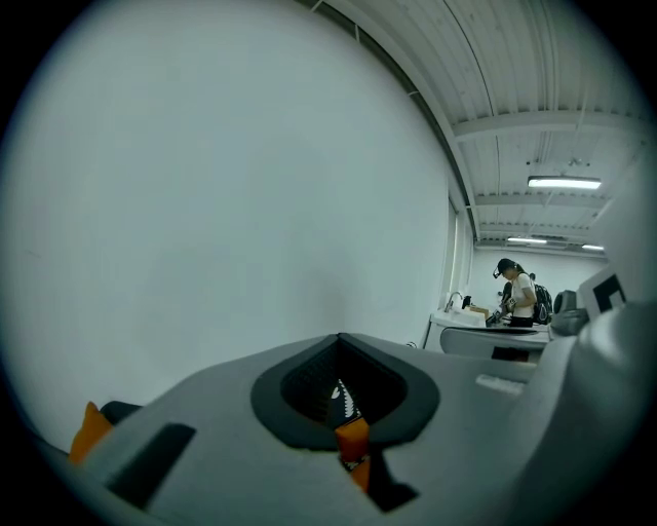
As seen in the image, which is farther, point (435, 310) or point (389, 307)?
point (435, 310)

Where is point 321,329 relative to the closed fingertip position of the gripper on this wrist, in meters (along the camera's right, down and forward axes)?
(-0.042, 0.182, 0.400)

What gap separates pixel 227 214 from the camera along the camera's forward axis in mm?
320

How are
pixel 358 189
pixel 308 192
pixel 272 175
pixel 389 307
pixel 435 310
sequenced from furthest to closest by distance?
pixel 435 310 > pixel 389 307 > pixel 358 189 > pixel 308 192 > pixel 272 175

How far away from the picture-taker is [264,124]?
13.27 inches

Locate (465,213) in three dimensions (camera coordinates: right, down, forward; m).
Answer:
(2.642, -0.955, 2.427)

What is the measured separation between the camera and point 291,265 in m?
0.431

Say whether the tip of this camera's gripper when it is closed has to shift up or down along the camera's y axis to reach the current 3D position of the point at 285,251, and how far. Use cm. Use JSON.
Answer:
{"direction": "up", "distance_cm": 8.2}

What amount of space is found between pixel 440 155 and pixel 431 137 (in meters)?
0.271

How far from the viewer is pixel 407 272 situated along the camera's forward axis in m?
0.855

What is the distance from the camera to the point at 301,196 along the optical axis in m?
0.433

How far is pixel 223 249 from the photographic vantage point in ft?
1.056

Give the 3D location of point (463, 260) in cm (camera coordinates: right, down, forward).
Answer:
(259.6, -2.0, 251.7)

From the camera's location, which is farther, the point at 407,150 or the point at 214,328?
the point at 407,150

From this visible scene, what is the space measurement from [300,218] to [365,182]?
0.348 m

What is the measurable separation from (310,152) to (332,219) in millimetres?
231

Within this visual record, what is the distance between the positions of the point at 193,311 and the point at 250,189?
0.330 m

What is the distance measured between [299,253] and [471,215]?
13.389 feet

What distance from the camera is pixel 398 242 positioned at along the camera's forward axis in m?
0.774

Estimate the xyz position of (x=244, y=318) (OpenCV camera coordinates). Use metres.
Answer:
(-0.226, 0.150, 0.359)

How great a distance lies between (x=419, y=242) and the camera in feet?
3.086

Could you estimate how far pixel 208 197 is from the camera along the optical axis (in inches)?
11.40

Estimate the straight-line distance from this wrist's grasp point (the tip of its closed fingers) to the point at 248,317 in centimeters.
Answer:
35.3

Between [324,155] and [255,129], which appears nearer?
[255,129]

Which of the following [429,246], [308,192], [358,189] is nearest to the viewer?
[308,192]

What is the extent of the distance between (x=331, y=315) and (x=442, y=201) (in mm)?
1557

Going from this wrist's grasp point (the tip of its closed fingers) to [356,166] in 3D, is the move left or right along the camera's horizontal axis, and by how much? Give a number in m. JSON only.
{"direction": "right", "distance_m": 0.092}
